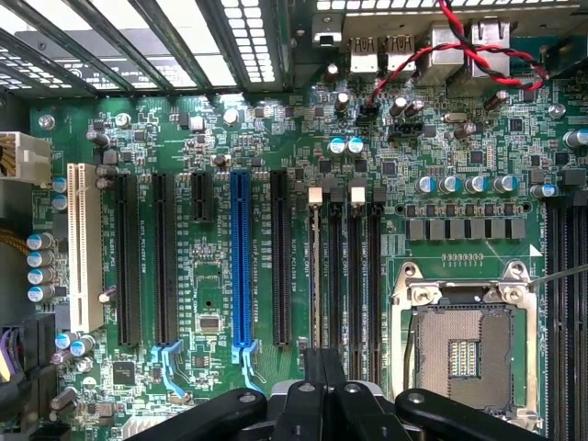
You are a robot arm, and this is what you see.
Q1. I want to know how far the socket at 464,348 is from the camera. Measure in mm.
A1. It's 190 millimeters away.

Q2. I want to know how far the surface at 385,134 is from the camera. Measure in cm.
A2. I'd estimate 19.1 centimeters.

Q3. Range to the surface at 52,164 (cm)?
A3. I'd say 19.4 centimeters.

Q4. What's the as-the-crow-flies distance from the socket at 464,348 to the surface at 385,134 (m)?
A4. Just about 0.121 meters.

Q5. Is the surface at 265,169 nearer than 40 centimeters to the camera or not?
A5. Yes

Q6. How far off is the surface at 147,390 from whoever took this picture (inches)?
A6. I'd estimate 7.7 inches.

